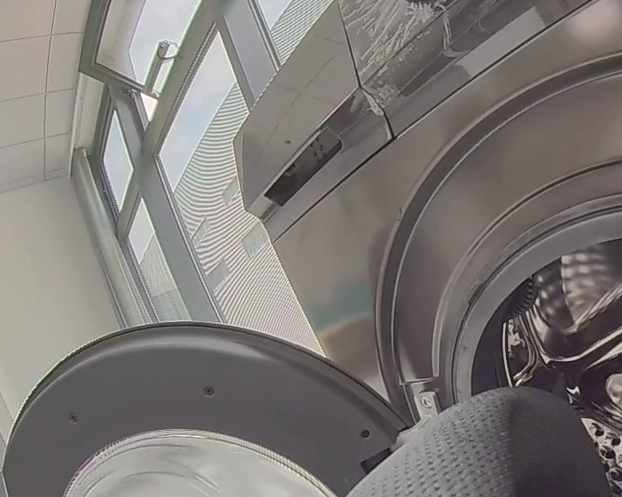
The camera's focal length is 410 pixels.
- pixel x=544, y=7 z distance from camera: 0.16 m.
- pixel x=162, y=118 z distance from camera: 2.30 m.
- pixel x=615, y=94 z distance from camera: 0.15 m.
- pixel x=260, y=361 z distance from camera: 0.33 m.
